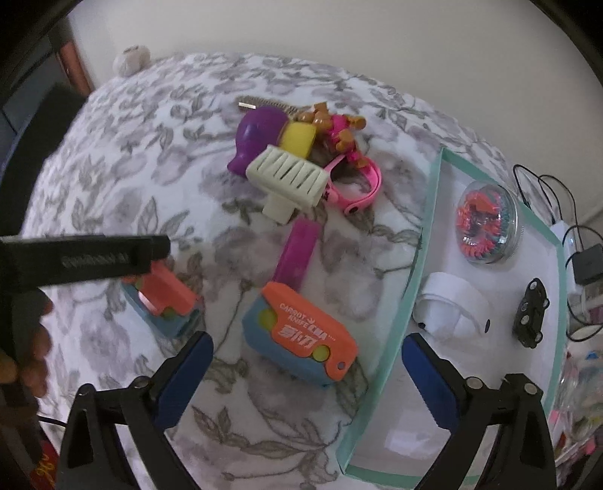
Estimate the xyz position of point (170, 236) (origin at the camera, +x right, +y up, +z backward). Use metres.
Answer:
(-0.114, 0.025, -0.173)

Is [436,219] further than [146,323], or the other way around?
[436,219]

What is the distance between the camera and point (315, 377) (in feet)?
0.421

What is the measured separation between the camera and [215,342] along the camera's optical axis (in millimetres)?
147

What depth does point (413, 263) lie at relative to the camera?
0.175 metres

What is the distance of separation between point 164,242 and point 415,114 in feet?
1.138

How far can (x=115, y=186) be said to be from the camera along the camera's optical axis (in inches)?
7.50

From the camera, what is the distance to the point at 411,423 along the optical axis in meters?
0.129

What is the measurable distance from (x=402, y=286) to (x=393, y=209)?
69mm

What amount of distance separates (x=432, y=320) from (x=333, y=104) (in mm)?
266

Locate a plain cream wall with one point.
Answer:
[339,41]

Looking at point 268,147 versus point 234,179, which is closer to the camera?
point 268,147

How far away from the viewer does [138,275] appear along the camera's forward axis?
9.2 cm

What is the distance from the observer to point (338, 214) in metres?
0.185

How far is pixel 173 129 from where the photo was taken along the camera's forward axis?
22.1 centimetres

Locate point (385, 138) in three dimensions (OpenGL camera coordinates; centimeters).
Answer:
(9.0, 14.3, -22.2)

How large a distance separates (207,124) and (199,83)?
0.157m

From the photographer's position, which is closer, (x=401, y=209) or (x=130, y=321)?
(x=130, y=321)
